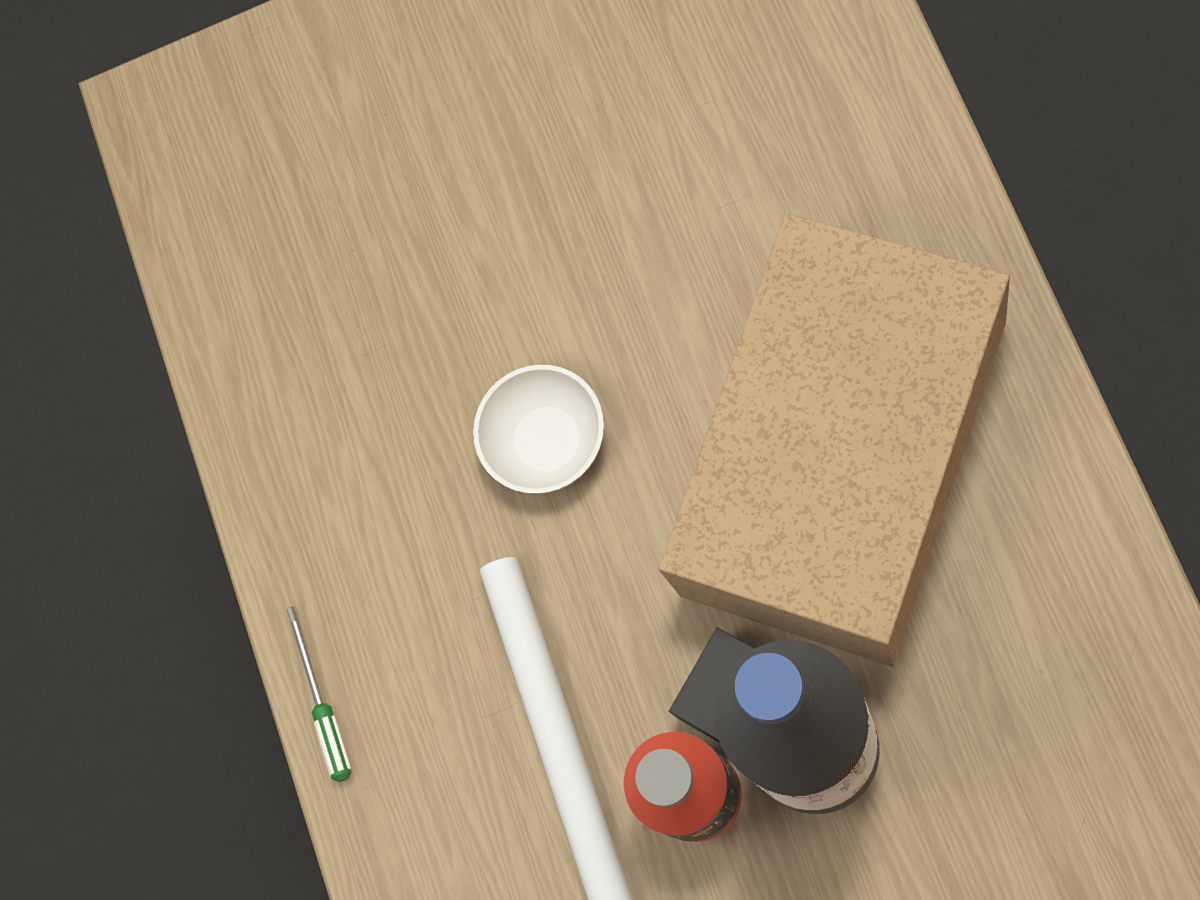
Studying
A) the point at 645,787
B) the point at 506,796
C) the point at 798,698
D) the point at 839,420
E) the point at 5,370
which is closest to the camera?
the point at 798,698

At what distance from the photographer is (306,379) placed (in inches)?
49.26

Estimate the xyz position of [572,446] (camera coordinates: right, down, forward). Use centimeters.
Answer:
(-1.7, -0.2, 120.3)

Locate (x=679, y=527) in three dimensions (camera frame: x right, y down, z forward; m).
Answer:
(0.045, 0.044, 1.085)

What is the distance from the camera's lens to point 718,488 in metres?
1.087

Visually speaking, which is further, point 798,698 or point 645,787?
point 645,787

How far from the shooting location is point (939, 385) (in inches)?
42.45

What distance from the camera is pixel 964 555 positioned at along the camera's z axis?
1.146 metres

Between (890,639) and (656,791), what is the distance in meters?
0.157

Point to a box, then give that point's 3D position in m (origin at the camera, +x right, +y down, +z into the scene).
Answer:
(837, 437), at (0.135, -0.007, 1.081)

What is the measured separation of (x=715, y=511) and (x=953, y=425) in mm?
143

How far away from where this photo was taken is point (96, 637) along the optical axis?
217.7 cm

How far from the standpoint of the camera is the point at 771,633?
1.155 metres

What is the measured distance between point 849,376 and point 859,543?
0.098 meters

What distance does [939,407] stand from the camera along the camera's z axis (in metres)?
1.075

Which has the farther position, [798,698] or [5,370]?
[5,370]

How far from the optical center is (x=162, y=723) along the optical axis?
2.137 m

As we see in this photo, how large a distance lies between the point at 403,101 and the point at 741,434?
37.0 cm
